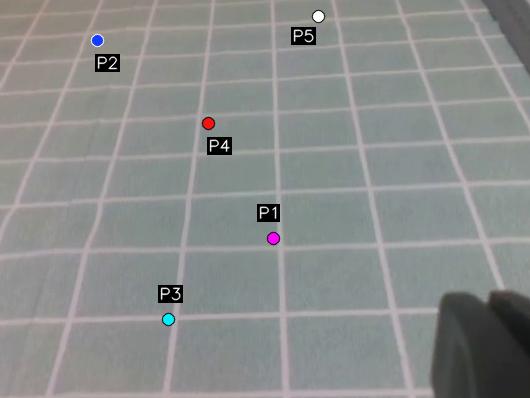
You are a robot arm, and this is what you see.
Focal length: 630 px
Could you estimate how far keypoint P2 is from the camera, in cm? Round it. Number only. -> 50
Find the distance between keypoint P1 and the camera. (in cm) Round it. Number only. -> 32
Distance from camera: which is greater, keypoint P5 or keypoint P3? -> keypoint P5
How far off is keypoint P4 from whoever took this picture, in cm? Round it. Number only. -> 40
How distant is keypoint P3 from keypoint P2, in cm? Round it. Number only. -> 29
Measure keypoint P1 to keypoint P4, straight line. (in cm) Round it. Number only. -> 11
